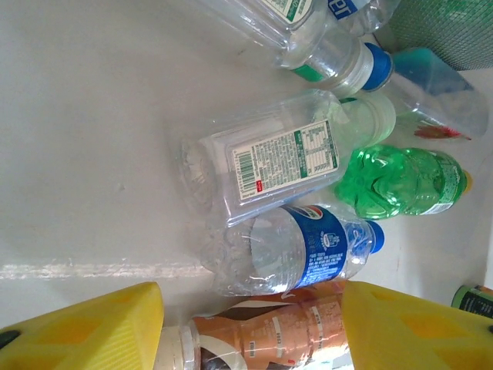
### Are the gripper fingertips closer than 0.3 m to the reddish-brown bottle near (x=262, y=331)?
yes

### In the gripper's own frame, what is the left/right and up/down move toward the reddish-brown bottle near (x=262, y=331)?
right by 0.008 m, down by 0.103 m

